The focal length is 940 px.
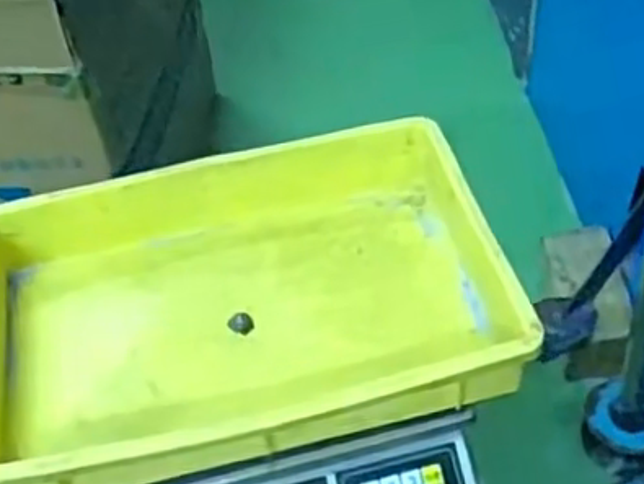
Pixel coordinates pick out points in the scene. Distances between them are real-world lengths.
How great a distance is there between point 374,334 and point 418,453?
8.6cm

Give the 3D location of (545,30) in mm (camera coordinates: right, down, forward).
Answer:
(368, -349, 1533)

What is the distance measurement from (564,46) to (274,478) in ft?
3.48

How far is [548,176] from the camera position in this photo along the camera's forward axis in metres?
1.47

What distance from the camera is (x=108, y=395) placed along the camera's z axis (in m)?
0.65

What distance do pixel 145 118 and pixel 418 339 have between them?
752mm

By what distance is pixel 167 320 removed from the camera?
684 millimetres

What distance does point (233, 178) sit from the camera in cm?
73.1

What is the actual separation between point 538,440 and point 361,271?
0.50 meters

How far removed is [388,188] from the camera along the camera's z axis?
74.9cm

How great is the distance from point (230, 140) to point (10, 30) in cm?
57.5

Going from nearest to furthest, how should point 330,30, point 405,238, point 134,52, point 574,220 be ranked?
point 405,238, point 134,52, point 574,220, point 330,30

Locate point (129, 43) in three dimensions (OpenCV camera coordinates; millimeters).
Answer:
(-249, -258, 1218)

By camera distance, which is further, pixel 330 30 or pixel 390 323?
pixel 330 30

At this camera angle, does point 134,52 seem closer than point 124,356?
No

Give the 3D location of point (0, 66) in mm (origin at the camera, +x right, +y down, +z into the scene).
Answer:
(-372, -204, 1094)

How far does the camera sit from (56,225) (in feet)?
2.35

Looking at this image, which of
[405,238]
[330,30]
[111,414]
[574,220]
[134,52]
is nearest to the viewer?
[111,414]

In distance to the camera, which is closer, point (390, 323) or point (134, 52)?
point (390, 323)

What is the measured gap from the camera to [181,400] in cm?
63.4

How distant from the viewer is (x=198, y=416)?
0.62 meters

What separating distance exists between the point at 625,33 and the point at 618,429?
53.6 cm

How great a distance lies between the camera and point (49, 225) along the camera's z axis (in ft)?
2.36
